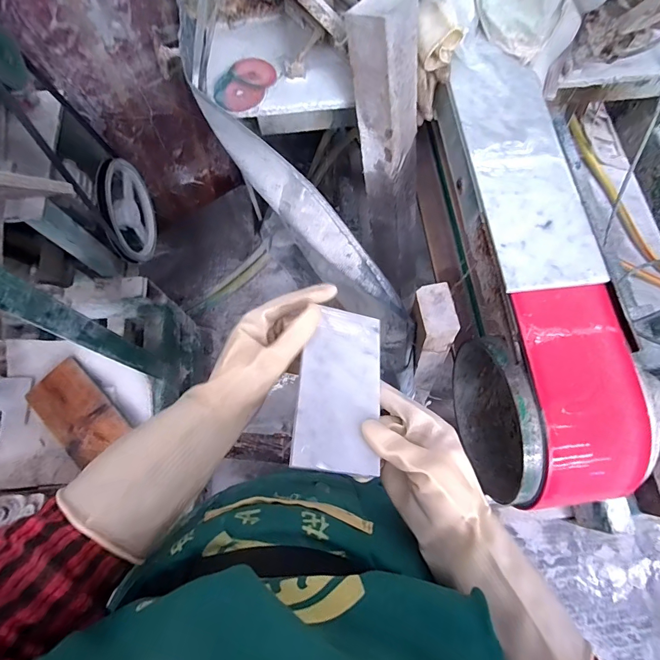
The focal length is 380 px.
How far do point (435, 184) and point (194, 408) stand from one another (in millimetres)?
865

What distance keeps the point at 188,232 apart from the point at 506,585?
152.6 cm

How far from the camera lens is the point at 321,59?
2.429ft

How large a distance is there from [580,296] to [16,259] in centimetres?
96.7

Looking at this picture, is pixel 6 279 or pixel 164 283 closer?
pixel 6 279

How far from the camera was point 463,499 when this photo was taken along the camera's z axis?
31.1cm

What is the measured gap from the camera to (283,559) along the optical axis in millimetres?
304

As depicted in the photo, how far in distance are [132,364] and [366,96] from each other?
0.669 m

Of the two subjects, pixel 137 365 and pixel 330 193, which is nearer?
pixel 137 365

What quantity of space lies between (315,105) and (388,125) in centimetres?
16.7

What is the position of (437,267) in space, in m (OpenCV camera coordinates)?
(0.248, -0.145, 0.884)

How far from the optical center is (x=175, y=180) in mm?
1300

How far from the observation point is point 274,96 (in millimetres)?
749

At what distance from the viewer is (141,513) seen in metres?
0.279

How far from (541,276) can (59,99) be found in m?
0.859

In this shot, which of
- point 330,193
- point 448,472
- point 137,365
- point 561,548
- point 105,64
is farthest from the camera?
point 330,193

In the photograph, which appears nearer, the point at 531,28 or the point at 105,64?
the point at 531,28

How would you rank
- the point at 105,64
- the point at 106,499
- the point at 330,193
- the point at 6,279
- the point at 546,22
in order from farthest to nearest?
the point at 330,193, the point at 105,64, the point at 546,22, the point at 6,279, the point at 106,499

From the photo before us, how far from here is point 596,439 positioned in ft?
1.659

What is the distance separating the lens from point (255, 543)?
304 millimetres

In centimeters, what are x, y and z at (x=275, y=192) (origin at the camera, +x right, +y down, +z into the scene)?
(-10.6, -26.8, 74.2)

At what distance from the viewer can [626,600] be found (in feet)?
3.851

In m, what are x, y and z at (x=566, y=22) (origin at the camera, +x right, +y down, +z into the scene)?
(0.390, -0.508, 0.629)
